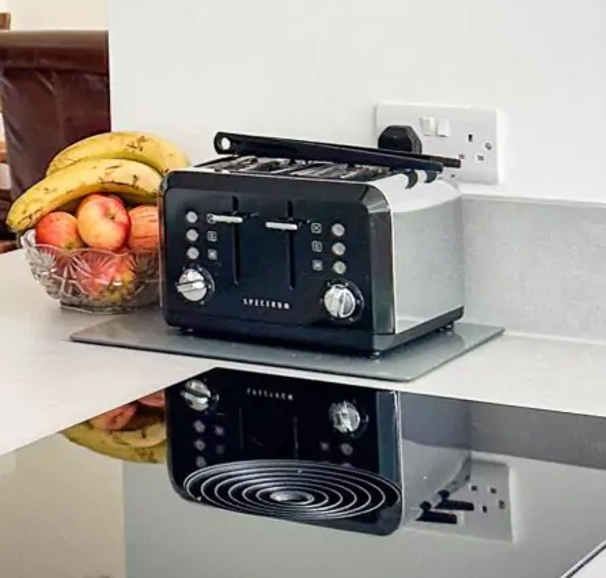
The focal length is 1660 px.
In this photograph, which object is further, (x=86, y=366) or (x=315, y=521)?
(x=86, y=366)

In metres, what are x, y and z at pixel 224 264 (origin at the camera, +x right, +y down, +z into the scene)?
(-0.07, -0.02, 1.55)

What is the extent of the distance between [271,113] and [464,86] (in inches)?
8.6

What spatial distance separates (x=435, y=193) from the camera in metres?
1.54

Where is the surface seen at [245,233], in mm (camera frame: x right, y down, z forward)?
(-53, -51, 1524)

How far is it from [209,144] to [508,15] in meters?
0.37

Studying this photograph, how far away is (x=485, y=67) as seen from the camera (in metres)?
1.59

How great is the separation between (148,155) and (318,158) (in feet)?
0.73

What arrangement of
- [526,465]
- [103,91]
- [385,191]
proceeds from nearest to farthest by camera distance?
[526,465], [385,191], [103,91]

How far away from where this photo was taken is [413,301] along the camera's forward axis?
1510mm

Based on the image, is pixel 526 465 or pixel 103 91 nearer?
pixel 526 465

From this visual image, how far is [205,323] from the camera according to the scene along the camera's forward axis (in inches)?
61.9

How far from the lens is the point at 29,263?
5.56 feet

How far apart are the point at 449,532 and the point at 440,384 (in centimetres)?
38

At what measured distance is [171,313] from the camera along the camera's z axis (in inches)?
62.6

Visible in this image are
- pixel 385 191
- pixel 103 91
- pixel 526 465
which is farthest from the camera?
pixel 103 91

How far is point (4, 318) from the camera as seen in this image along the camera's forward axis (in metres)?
1.70

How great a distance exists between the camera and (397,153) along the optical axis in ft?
5.05

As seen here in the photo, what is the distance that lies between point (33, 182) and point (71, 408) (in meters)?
2.52

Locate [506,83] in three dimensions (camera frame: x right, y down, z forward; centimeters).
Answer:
(19, -19, 158)

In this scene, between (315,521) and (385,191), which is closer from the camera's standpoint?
(315,521)

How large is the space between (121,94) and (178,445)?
650mm

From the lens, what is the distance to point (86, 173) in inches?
66.1
